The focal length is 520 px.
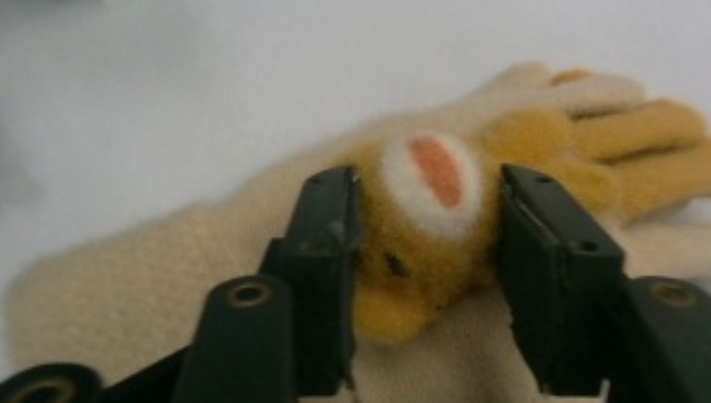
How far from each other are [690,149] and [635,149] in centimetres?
2.2

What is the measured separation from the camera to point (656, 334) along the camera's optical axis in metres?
0.060

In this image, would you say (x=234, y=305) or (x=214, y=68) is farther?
(x=214, y=68)

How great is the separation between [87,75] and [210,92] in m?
0.046

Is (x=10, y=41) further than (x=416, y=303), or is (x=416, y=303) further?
(x=10, y=41)

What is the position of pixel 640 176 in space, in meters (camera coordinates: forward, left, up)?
(0.141, -0.080, 0.007)

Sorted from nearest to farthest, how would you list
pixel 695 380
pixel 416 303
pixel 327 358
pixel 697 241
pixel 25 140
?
pixel 695 380, pixel 327 358, pixel 416 303, pixel 697 241, pixel 25 140

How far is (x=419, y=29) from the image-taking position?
0.208 m

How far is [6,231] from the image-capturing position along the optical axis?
0.169m

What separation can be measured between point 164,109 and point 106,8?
2.31 inches

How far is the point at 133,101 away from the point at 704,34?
0.760 feet

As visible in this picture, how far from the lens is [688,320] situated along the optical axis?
63 millimetres

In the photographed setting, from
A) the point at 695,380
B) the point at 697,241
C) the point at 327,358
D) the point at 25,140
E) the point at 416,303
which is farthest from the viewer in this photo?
the point at 25,140

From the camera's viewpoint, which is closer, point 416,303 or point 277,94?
point 416,303

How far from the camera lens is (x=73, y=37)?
0.204 m

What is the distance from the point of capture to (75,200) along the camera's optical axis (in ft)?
0.569

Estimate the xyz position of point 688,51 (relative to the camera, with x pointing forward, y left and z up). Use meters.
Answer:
(0.206, -0.138, 0.062)

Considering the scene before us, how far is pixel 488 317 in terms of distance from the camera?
106 millimetres

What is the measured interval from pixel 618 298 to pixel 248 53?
167mm

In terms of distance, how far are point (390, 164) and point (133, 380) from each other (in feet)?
0.186

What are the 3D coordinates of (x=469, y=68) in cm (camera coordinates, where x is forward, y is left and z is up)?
(19.9, -4.5, 5.2)

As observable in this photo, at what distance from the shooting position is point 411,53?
7.96 inches

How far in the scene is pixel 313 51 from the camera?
0.202 meters
